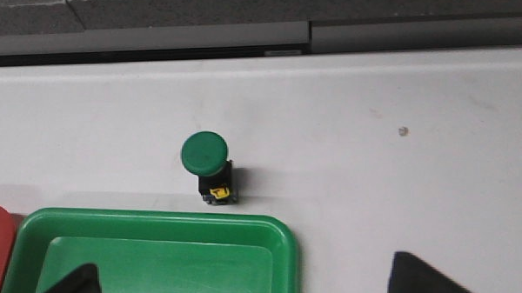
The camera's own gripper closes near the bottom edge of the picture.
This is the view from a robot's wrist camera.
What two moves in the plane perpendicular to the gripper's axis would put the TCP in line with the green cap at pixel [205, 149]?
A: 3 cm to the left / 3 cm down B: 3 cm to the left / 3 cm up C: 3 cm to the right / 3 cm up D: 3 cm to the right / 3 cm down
A

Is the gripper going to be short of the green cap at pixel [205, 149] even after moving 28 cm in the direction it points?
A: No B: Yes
A

